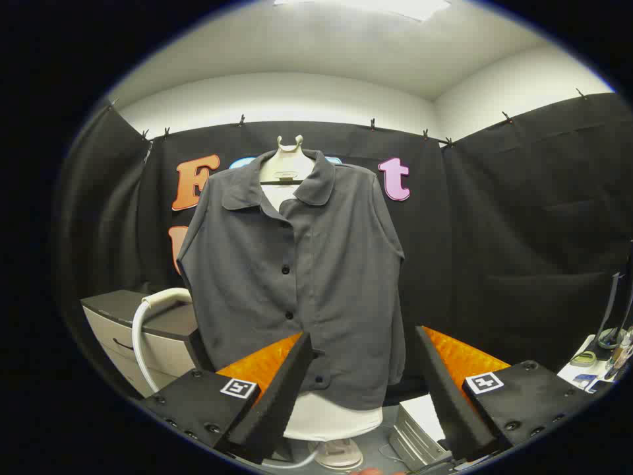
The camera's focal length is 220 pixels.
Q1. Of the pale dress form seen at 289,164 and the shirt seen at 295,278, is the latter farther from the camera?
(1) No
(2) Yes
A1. 1

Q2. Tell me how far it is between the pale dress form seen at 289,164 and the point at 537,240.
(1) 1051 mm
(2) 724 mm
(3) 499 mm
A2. 1

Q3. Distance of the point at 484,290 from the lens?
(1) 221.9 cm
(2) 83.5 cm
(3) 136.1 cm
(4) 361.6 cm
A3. 2

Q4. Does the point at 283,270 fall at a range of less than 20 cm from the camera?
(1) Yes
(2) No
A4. 2

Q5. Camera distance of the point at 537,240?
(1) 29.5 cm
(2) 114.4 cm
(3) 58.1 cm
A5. 3

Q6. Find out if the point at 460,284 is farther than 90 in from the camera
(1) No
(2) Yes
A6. 1

